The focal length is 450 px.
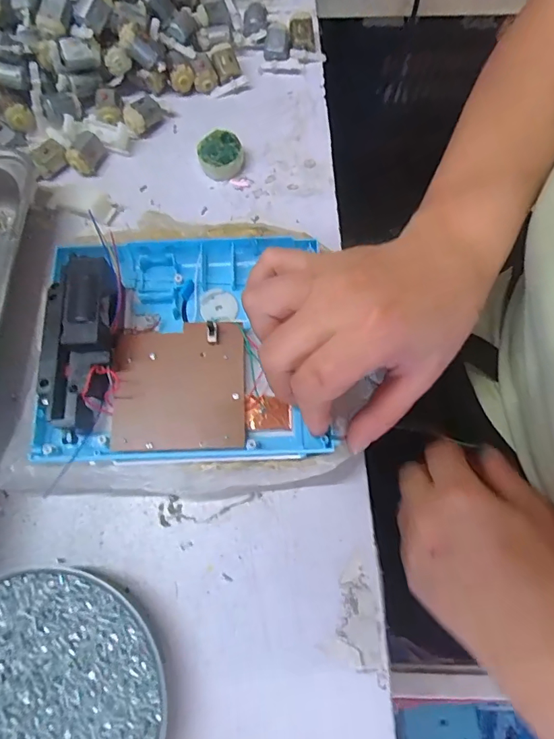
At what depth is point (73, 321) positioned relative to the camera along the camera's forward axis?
0.761 feet

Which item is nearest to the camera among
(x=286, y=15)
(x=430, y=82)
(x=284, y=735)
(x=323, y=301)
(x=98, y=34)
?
(x=323, y=301)

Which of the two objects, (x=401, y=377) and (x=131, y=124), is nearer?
(x=401, y=377)

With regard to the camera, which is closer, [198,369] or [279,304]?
[279,304]

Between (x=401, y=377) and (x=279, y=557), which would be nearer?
(x=401, y=377)

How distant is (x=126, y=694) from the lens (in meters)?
0.232

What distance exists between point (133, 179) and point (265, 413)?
0.703 feet

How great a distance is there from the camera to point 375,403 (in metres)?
0.240

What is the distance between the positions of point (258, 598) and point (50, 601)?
114mm

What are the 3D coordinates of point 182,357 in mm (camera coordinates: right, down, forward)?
(-54, -7, 258)

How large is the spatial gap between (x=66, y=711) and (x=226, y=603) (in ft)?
0.306

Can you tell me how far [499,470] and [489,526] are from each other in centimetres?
5.6

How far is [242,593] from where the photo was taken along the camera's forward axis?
260 mm

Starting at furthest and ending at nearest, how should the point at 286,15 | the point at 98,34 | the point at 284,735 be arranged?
the point at 286,15, the point at 98,34, the point at 284,735

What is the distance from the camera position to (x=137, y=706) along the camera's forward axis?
0.229m

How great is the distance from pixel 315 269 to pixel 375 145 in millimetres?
875

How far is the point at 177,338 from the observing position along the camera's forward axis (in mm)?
261

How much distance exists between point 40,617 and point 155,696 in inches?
2.94

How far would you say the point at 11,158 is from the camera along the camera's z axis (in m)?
0.295

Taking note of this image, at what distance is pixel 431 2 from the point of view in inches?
16.70

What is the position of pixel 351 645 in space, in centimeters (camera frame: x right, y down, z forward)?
(4.2, 15.7, 25.4)

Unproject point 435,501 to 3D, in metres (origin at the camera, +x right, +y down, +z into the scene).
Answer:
(0.089, 0.075, 0.252)

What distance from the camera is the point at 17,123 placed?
1.087ft
